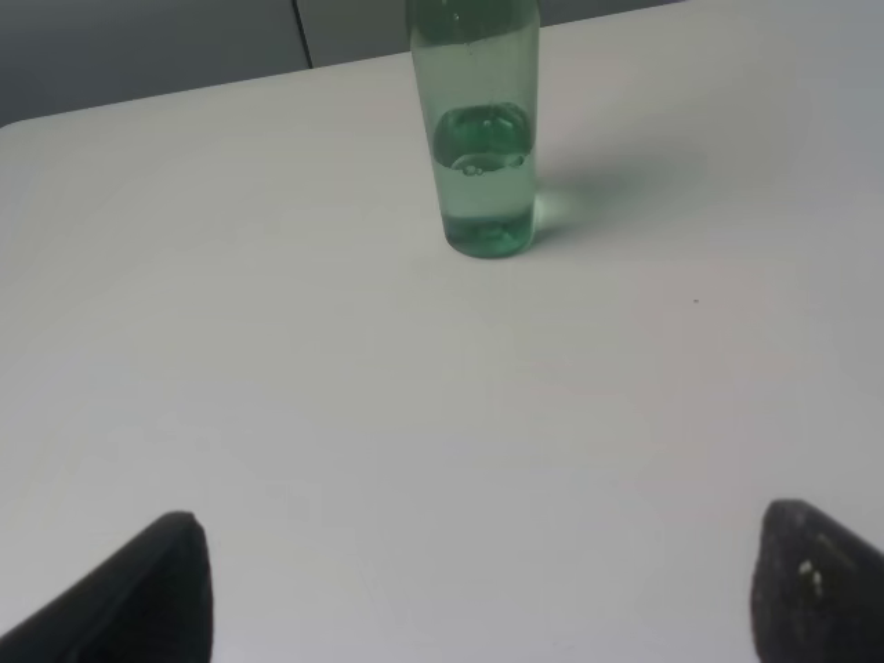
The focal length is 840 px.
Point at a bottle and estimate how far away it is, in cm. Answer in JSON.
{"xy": [474, 47], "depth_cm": 39.8}
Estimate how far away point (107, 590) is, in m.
0.098
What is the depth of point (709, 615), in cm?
34.5
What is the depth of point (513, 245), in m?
0.502
